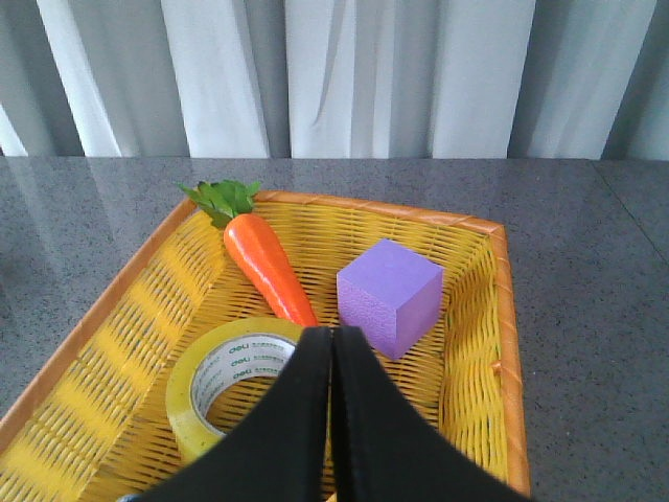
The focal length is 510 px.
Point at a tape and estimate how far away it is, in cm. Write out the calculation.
Pixel: (249, 347)
Endpoints: (173, 430), (269, 318)
Span in the image = sqrt((269 - 173)^2 + (430 - 318)^2) = 148 px
Actual span ≈ 10.0 cm
Depth = focal length * actual span / span in the image = 510 * 10.0 / 148 = 34.5 cm
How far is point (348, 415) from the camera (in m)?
0.078
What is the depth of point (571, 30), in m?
0.565
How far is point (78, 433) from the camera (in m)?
0.329
